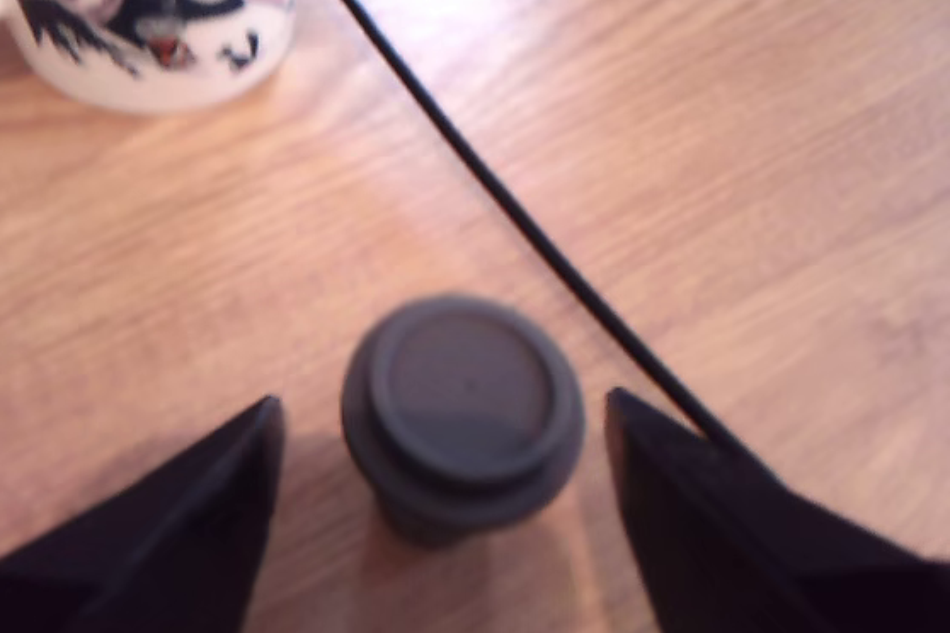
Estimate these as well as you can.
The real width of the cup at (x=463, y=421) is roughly 1.4 in.
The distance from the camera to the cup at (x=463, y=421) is 4.2 in.
